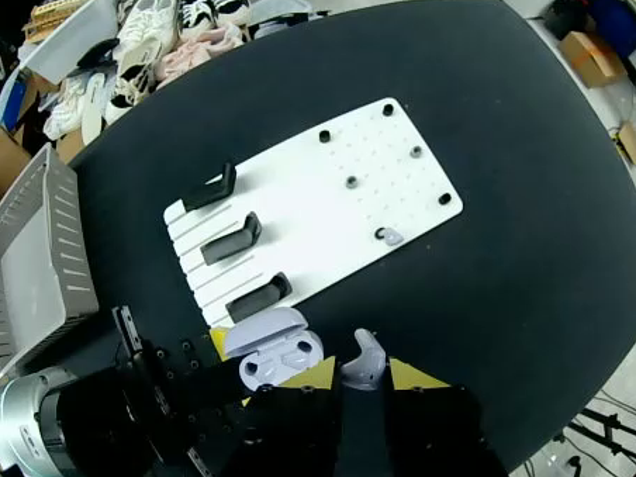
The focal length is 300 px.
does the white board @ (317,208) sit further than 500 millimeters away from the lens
no
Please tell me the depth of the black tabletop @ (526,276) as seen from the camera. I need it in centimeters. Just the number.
28.5
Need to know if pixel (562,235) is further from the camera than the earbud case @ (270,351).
yes
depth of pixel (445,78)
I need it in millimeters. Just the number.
330
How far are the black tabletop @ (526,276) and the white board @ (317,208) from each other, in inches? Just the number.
10.1
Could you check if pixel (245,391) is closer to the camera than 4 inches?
no
